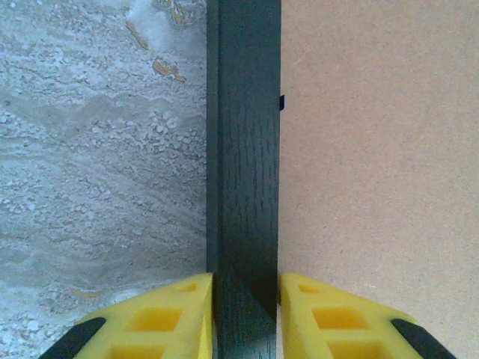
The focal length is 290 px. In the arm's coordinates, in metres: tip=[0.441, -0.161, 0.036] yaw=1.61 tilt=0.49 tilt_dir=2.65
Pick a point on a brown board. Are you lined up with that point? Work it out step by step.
Brown board: pixel (382, 165)
Where the gripper would land: (247, 290)
Error right in the image: about 0.064 m
Error up in the image: about 0.040 m
Image right, in the arm's axes = (cos(yaw), sin(yaw)) = (cos(1.61), sin(1.61)) = (-0.039, 0.999)
Image up, in the arm's axes = (-sin(yaw), cos(yaw)) = (-0.999, -0.039)
Move = error right * image right + error up * image up = 0.064 * (-0.039, 0.999) + 0.040 * (-0.999, -0.039) = (-0.042, 0.062) m
Goal = tip + move = (0.441, -0.161) + (-0.042, 0.062) = (0.399, -0.099) m
Length of the move = sqrt((-0.042)^2 + 0.062^2) = 0.075 m
Lined up (within 0.02 m)? 0.075 >= 0.02, so no
